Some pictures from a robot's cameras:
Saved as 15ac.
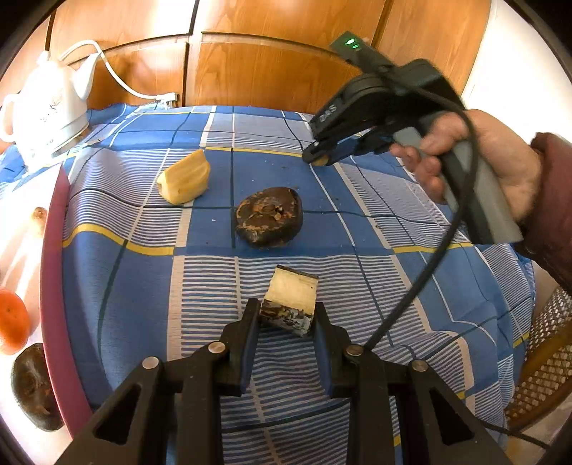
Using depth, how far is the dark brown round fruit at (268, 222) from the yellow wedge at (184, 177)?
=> Roughly 8.0 cm
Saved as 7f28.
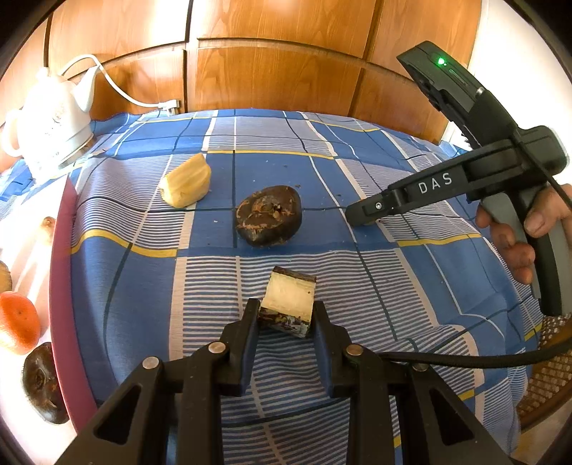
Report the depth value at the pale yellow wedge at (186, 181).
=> Roughly 15.9 cm
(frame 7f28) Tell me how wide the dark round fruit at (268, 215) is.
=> Roughly 4.6 cm
